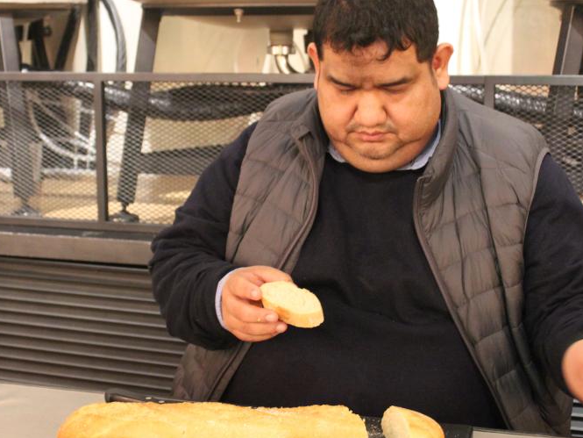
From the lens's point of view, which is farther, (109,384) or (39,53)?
(39,53)

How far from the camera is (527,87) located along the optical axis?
1.69 meters

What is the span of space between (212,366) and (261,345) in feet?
0.26

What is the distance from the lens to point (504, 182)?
3.95 feet

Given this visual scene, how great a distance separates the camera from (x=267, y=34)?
297 centimetres

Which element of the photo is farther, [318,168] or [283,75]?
[283,75]

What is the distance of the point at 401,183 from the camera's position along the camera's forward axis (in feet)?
4.02

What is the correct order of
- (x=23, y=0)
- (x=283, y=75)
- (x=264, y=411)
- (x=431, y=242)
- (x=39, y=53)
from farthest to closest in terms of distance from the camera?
(x=39, y=53) > (x=23, y=0) > (x=283, y=75) > (x=431, y=242) > (x=264, y=411)

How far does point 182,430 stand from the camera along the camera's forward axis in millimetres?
843

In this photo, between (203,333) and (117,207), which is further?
(117,207)

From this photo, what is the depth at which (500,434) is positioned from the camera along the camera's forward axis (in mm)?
914

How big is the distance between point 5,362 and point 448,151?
1.30 metres

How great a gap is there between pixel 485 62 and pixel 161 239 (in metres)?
1.78

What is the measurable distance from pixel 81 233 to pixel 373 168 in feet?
3.16

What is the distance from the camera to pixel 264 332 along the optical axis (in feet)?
3.41

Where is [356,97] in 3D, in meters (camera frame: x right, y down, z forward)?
(0.08, -0.15, 1.10)

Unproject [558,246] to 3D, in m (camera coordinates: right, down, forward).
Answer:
(0.34, 0.03, 1.17)

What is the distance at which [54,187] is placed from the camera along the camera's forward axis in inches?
79.0

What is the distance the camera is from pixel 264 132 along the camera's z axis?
1307 millimetres

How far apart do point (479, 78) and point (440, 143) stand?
580mm

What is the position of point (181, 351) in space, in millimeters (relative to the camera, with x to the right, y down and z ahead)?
(-241, 288, 1948)

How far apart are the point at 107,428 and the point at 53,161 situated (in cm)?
124

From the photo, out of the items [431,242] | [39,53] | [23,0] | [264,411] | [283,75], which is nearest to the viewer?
[264,411]
